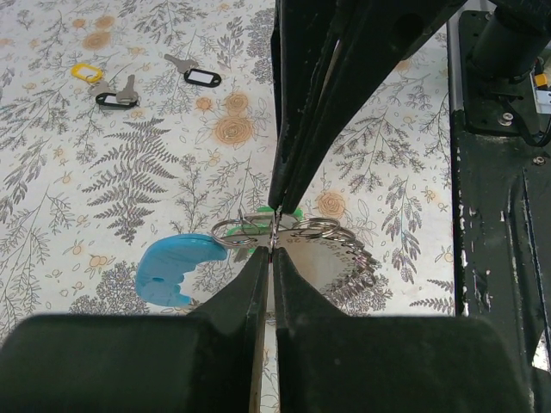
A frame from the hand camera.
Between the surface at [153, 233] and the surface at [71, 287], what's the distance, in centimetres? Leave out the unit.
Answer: 9
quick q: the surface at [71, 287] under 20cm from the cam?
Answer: No
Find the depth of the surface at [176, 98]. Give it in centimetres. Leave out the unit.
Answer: 40
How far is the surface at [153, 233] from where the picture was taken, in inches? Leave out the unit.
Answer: 13
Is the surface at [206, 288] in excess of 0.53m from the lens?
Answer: No
